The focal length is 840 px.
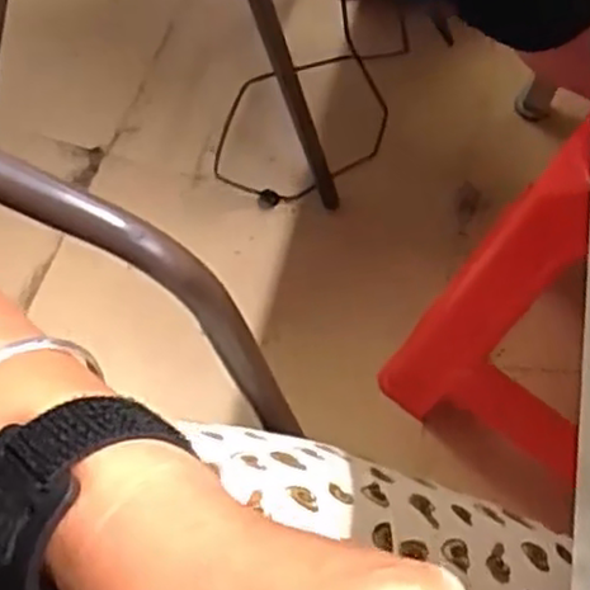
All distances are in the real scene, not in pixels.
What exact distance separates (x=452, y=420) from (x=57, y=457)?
74.9cm

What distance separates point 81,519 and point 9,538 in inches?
0.75

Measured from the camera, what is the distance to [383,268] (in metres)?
1.068

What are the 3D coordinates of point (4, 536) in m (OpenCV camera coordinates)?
(-0.073, 0.060, 0.226)

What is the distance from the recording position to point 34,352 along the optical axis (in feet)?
0.880

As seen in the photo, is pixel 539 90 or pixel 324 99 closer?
pixel 324 99

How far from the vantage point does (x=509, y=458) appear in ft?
2.979

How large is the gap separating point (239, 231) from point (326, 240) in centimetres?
11.8

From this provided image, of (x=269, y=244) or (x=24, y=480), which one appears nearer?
(x=24, y=480)

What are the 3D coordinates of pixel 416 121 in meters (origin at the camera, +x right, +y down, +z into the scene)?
(0.209, -0.298, 1.404)

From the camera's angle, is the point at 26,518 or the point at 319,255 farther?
the point at 319,255

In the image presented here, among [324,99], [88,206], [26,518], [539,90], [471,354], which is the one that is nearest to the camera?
[26,518]

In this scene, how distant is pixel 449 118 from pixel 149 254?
102.7cm

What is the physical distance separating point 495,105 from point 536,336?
0.613 metres

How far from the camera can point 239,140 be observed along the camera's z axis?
117.0 centimetres

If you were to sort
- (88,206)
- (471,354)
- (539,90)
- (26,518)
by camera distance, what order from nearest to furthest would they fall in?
(26,518), (88,206), (471,354), (539,90)

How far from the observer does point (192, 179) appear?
1.170 m

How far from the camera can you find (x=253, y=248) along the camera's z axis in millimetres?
1109

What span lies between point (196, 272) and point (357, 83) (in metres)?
0.653

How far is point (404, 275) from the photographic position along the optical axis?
1.052 metres

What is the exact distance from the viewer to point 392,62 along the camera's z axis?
1337mm

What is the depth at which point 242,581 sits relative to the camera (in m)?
0.196

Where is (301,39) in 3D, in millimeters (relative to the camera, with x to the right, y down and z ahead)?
(10, -418, 1336)
